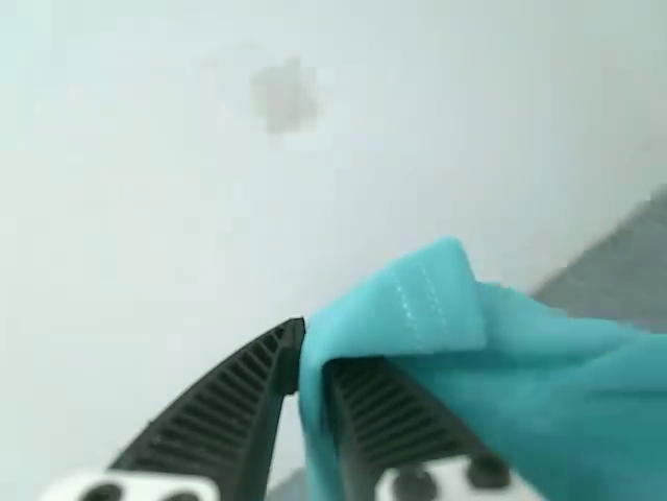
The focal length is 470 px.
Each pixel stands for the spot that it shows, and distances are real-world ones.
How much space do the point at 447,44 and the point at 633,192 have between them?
1.194 ft

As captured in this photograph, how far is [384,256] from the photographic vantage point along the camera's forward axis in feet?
1.821

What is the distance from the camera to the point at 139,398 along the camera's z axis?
1.626ft

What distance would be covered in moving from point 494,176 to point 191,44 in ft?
1.234

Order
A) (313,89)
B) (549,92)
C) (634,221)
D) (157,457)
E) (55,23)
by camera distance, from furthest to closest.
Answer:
(634,221)
(549,92)
(313,89)
(55,23)
(157,457)

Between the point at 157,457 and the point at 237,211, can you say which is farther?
the point at 237,211

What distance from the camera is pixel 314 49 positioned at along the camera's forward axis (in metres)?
0.470

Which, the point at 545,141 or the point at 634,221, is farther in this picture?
the point at 634,221

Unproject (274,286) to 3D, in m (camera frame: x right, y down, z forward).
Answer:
(-0.062, 0.038, 0.513)

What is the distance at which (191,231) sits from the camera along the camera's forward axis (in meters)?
0.473

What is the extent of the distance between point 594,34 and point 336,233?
0.408 meters

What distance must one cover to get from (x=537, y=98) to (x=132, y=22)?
45.7cm

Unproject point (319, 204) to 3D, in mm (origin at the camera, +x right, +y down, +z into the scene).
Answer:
(-13, -51, 510)

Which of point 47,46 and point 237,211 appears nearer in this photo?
point 47,46

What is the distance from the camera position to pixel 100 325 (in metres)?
0.462

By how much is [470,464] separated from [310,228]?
1.449 feet

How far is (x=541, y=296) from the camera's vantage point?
24.34 inches

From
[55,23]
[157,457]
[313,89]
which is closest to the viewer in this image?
[157,457]

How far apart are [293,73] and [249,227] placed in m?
0.160

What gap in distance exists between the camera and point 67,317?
1.474ft

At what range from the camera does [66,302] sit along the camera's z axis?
0.446 metres

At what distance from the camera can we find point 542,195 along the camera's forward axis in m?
0.618

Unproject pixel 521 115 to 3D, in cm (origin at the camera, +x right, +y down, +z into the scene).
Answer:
(23.2, -16.6, 57.7)
